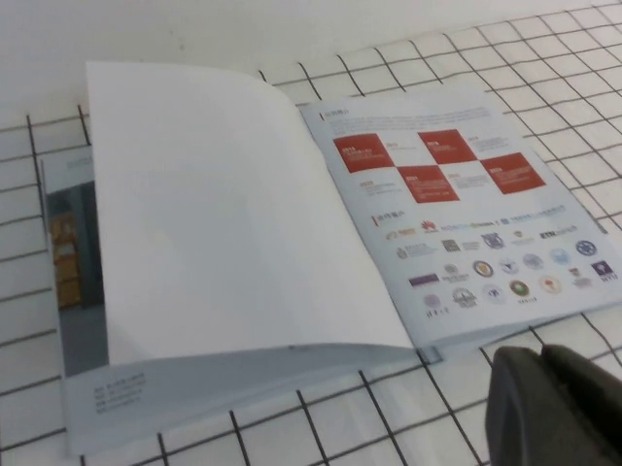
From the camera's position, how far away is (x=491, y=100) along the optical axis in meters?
0.609

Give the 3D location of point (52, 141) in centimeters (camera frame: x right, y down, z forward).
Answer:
(-23.7, -9.3, 55.1)

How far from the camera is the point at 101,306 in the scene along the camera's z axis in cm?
43.3

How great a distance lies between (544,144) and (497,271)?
182 mm

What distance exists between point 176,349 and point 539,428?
27.9 centimetres

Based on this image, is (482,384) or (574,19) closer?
(482,384)

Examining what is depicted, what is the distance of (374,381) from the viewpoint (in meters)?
0.415

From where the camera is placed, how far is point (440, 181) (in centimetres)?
52.7

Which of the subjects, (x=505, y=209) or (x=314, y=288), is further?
(x=505, y=209)

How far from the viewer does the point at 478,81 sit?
637 mm

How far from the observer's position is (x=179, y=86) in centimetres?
50.0

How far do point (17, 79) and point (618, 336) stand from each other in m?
0.558

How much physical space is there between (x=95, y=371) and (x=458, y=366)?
25.4 cm

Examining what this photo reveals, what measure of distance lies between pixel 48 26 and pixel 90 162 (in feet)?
0.404

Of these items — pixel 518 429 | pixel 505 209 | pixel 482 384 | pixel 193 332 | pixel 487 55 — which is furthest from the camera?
pixel 487 55

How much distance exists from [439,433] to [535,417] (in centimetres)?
33.3

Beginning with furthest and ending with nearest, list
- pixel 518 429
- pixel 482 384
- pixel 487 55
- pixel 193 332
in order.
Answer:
pixel 487 55
pixel 482 384
pixel 193 332
pixel 518 429

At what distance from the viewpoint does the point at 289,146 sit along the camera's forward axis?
513 mm

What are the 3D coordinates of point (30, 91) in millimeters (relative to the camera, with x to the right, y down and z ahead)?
(-261, -141, 559)

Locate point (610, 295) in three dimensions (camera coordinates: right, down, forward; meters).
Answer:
(0.239, 0.043, 0.467)

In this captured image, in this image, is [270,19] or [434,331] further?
[270,19]

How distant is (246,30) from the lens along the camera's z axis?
1.996 ft

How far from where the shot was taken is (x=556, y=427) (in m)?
0.081
